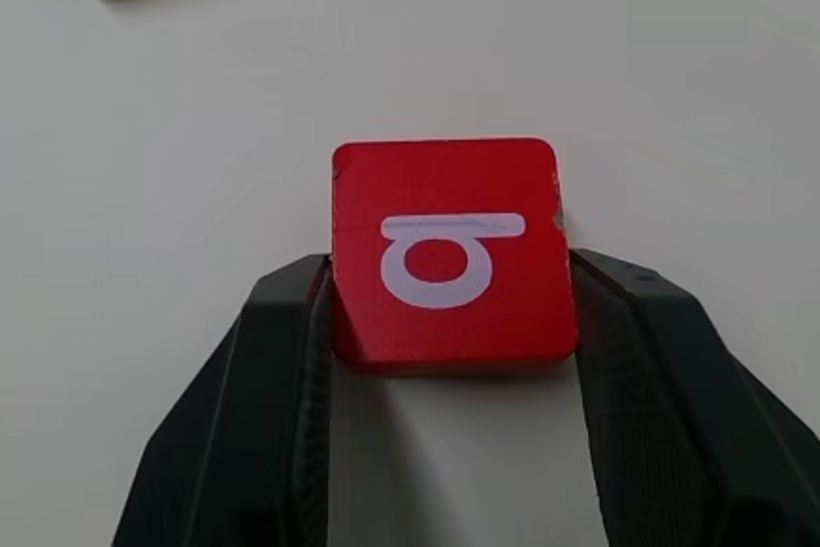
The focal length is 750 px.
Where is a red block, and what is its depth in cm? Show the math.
Position in the image: (453, 283)
Opposite edges: (334, 261), (566, 254)
Size in pixels = √((566 - 334)² + (261 - 254)²) = 232 px
Physical size ≈ 3.0 cm
Distance = focal length · physical size / size in pixels = 750 · 3.0 / 232 = 9.7 cm
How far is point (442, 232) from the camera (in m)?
0.098
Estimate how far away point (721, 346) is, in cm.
7.0
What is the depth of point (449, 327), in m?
0.092
